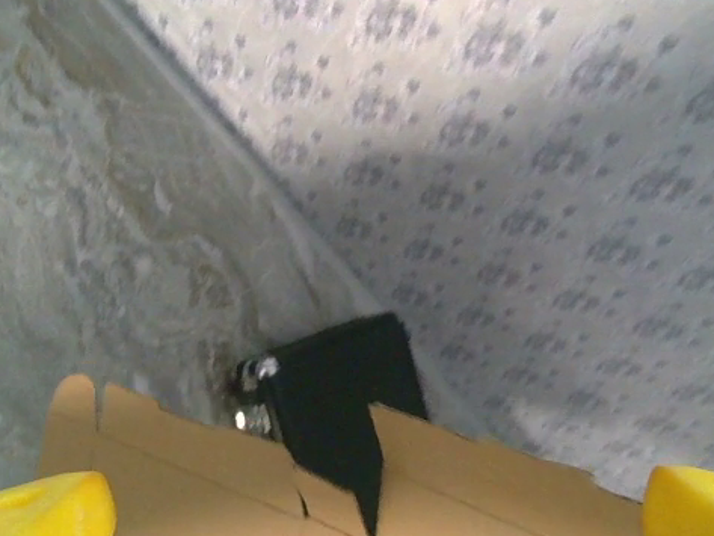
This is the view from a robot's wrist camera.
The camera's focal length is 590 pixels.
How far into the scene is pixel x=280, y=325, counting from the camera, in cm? ~63.7 cm
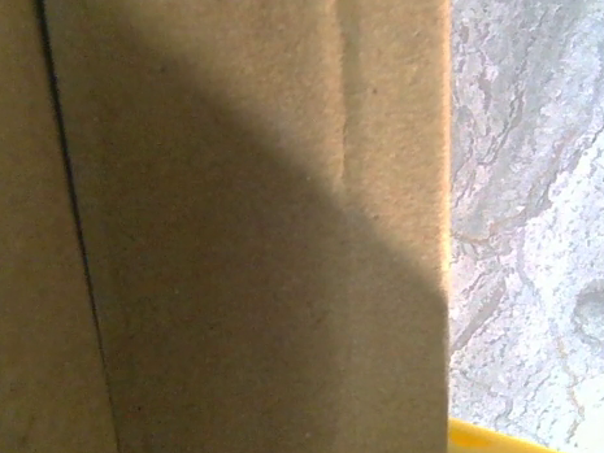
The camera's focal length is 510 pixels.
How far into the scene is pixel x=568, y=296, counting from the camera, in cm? ~19.4 cm
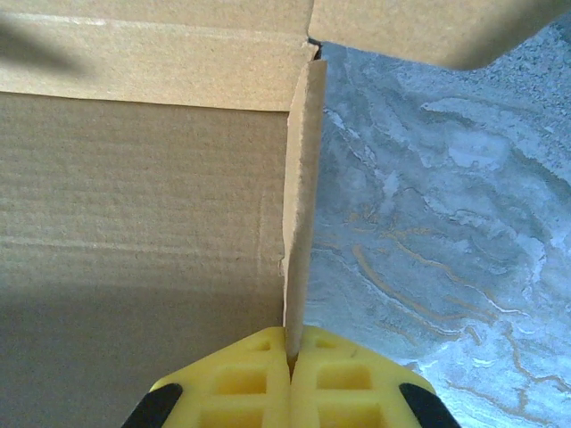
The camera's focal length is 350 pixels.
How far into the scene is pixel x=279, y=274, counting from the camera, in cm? ~12.3 cm
